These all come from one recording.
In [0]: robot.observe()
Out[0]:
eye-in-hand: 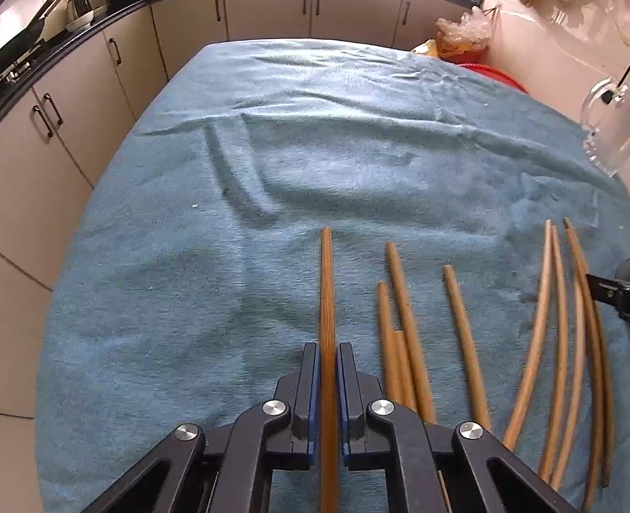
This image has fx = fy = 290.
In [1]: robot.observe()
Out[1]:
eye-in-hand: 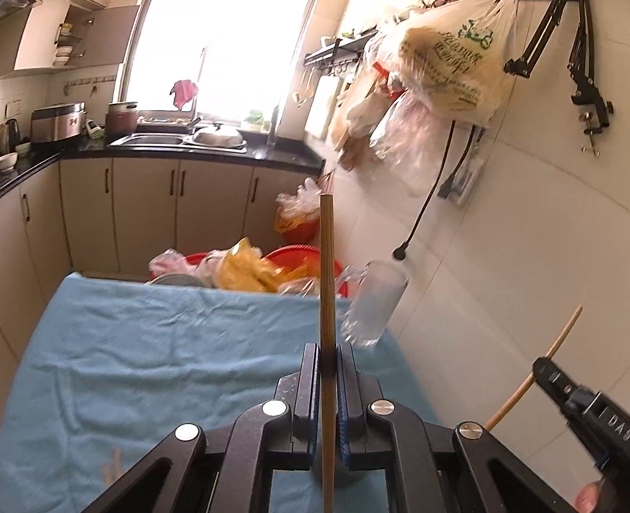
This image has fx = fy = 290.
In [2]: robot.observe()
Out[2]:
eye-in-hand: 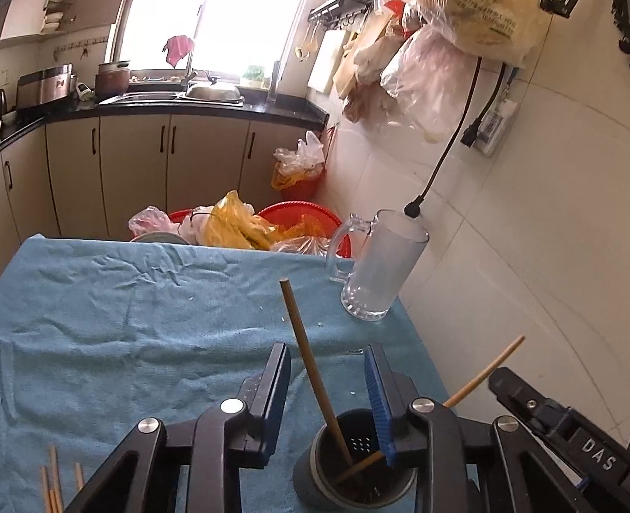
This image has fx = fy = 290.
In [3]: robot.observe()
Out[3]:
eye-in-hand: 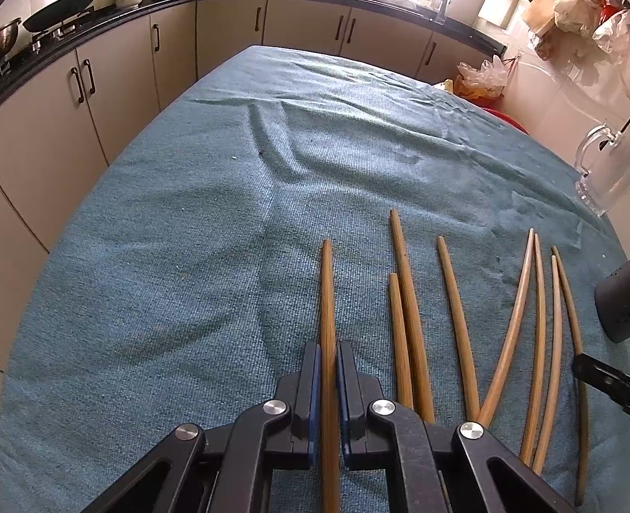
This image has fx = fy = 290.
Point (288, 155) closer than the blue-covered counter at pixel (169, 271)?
No.

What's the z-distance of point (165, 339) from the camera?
11.6 centimetres.

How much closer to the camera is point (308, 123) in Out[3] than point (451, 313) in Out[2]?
26.5 centimetres.

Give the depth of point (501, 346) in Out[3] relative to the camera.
14.3 centimetres.

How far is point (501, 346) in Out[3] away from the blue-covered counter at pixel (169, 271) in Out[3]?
19.8 centimetres.

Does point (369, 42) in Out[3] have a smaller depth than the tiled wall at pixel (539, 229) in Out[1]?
No.

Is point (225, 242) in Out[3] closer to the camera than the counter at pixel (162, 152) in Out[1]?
Yes.

